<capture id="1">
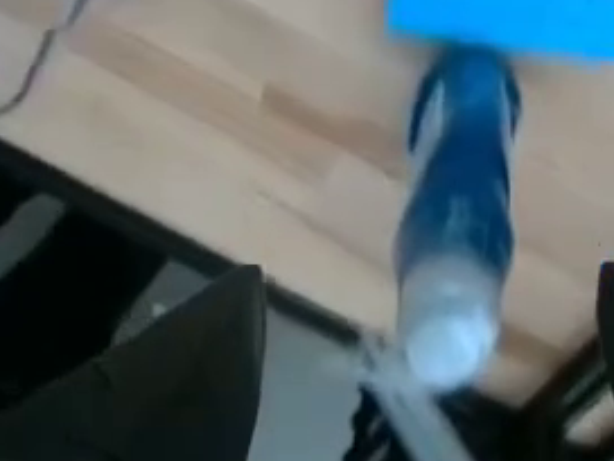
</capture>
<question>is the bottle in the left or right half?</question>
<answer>right</answer>
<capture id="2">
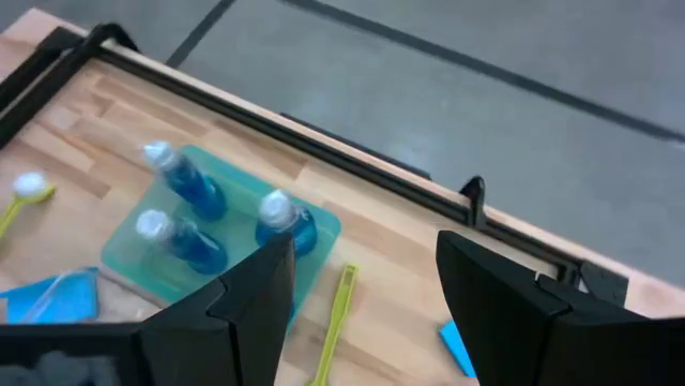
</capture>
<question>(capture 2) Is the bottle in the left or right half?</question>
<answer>left</answer>
